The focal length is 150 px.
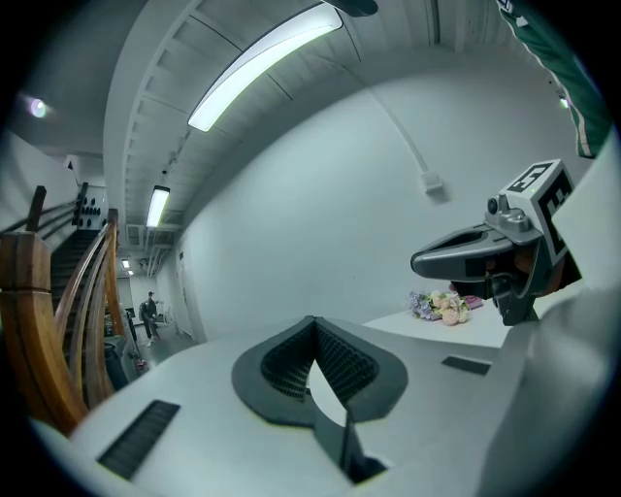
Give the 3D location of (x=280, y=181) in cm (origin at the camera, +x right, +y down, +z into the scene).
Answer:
(-22.4, -49.6, 101.4)

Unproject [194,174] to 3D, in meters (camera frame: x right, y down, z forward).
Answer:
(-1.521, -0.963, 1.488)

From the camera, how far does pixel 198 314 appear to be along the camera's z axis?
6.409ft

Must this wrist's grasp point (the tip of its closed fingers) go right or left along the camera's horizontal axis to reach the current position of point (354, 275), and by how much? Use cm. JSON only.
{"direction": "right", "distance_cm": 22.7}

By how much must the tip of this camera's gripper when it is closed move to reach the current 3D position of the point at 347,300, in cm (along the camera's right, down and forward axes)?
(19.8, 24.3, 67.4)

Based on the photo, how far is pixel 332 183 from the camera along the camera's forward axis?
82.1cm

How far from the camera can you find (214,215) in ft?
4.978

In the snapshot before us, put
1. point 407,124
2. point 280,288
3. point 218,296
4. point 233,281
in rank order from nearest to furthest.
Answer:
point 407,124
point 280,288
point 233,281
point 218,296

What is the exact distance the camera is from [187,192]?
5.795ft

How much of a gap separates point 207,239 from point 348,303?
180.1 cm

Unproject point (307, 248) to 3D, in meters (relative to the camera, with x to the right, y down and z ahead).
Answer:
(-0.026, 0.000, 0.911)

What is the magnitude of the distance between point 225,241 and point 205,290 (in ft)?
3.061

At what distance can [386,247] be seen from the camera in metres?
0.684

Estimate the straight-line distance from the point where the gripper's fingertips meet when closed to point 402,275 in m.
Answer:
0.697

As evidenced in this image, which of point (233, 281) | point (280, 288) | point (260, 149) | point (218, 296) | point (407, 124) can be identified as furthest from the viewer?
point (218, 296)

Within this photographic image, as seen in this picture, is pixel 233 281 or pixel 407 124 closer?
pixel 407 124

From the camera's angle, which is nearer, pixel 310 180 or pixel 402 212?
pixel 402 212

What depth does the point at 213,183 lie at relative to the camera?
1567mm

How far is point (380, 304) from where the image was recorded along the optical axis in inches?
27.36

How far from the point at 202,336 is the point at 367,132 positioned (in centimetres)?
340.3

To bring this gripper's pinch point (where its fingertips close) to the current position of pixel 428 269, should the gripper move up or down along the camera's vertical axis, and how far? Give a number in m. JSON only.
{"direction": "up", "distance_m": 0.031}

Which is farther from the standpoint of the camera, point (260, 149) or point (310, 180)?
point (260, 149)

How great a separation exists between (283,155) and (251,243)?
0.747 meters

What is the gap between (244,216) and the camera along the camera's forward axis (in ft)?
4.038

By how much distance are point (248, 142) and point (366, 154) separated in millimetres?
1209

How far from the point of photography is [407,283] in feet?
2.076

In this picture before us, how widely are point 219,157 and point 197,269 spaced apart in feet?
5.158
